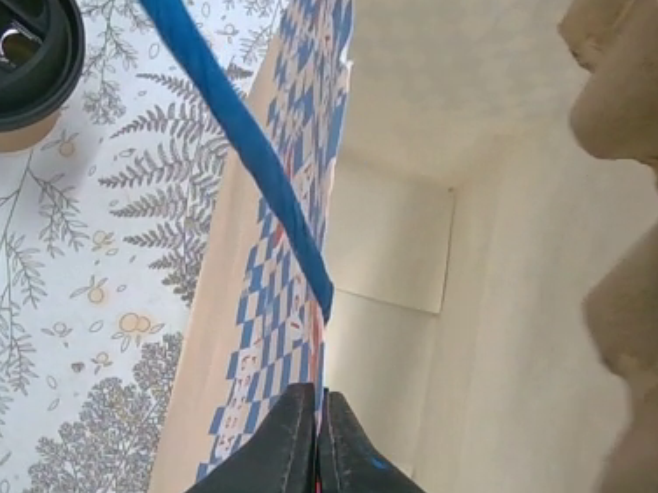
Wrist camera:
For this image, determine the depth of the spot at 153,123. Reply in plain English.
The spot at 153,123 appears at a camera distance of 422 mm.
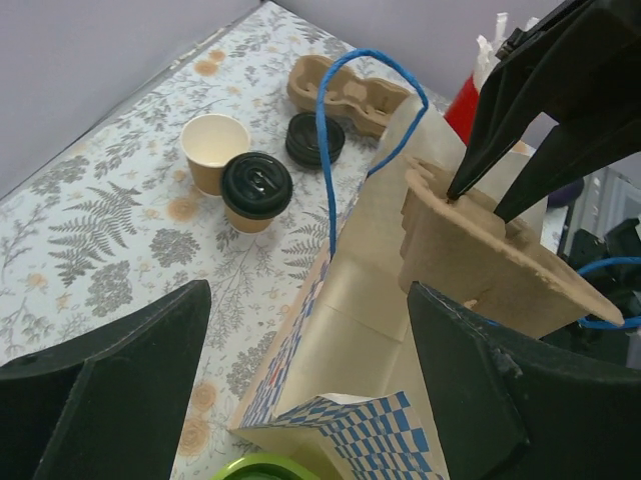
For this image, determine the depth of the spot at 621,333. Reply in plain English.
The spot at 621,333 appears at a camera distance of 594 mm.
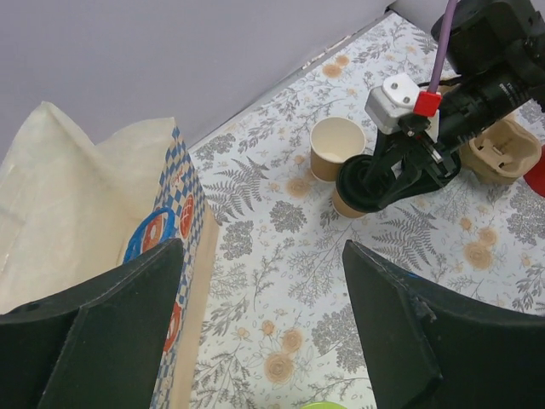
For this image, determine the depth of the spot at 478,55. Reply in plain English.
The spot at 478,55 appears at a camera distance of 315 mm.
